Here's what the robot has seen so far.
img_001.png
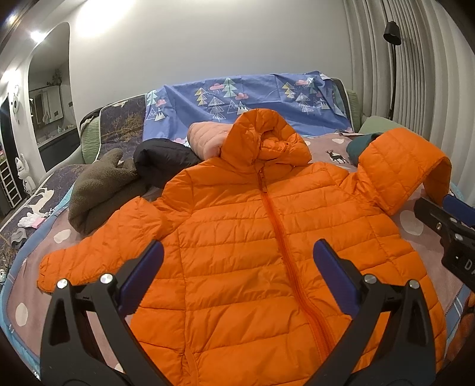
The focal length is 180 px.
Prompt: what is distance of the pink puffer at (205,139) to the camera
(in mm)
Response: 440 mm from the camera.

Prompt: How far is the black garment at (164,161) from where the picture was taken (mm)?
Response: About 410 mm.

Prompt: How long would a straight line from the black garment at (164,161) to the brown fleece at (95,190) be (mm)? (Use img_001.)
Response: Approximately 207 mm.

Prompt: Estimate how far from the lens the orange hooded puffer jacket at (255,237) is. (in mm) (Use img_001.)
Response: That's 278 mm.

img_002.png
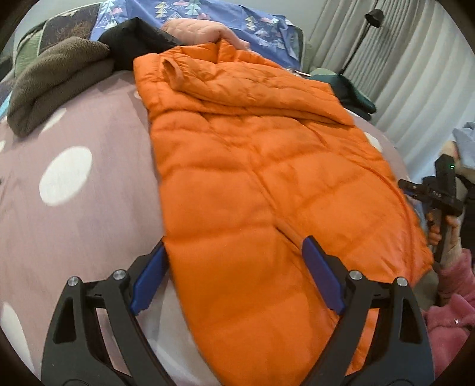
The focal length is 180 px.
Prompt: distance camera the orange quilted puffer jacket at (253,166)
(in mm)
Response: 161 mm.

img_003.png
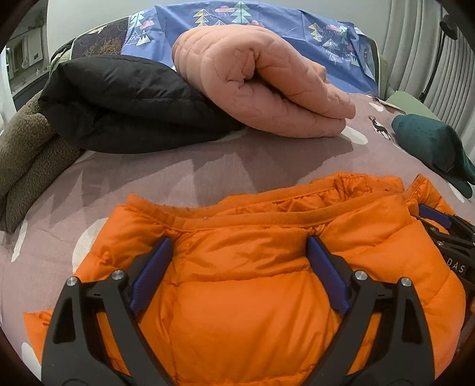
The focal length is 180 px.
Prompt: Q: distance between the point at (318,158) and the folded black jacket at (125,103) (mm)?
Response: Just about 216 mm.

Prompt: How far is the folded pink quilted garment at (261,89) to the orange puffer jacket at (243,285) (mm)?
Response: Roughly 162 mm.

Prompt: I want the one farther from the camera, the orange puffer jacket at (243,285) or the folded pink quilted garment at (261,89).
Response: The farther one is the folded pink quilted garment.

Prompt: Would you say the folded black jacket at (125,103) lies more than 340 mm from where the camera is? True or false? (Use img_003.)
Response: false

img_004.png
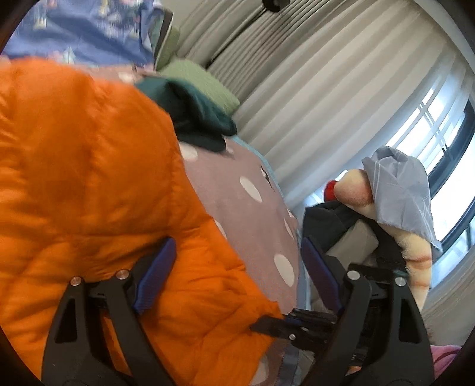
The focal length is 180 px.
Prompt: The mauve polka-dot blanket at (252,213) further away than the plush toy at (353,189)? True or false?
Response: false

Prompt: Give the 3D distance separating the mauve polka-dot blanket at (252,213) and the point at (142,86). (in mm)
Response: It comes to 402 mm.

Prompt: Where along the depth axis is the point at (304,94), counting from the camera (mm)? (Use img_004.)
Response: The point at (304,94) sits about 906 mm away.

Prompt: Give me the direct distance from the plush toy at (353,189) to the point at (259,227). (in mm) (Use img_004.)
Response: I get 337 mm.

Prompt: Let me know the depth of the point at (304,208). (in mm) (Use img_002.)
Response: The depth is 142 mm.

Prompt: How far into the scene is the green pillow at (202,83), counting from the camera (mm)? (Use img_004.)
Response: 880 mm, roughly.

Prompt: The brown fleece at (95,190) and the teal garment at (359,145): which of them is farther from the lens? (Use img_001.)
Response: It's the teal garment.

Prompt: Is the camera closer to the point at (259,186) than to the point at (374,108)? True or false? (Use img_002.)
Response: true

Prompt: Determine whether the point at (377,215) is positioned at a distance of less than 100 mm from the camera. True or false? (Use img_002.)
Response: false

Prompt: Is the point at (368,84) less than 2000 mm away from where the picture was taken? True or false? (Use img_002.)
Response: true

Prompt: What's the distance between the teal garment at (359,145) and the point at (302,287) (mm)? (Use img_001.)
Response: I get 557 mm.

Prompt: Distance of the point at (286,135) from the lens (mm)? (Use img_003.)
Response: About 201 mm.

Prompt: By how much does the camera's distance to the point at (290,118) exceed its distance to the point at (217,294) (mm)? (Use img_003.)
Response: by 101 mm

